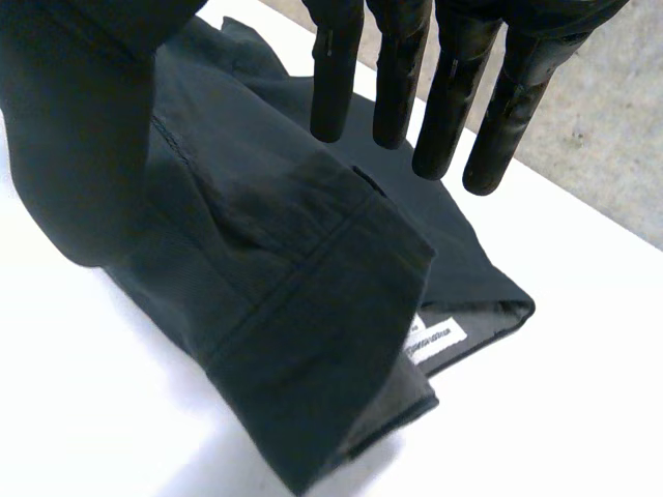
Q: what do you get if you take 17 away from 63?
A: it's 46
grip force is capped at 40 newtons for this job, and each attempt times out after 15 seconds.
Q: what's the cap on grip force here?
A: the grip force is capped at 40 newtons.
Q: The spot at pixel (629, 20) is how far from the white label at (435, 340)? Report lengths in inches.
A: roughly 21.8 inches
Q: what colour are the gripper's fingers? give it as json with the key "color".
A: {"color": "black"}
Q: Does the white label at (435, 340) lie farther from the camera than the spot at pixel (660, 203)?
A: no
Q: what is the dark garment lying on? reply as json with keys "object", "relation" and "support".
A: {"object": "dark garment", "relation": "on", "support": "white surface"}
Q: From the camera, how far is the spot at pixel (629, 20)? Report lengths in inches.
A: The camera is 20.9 inches from the spot at pixel (629, 20).
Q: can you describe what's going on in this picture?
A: a black robotic hand is reaching over a dark piece of clothing laid out on a white surface, with a speckled floor in the background.
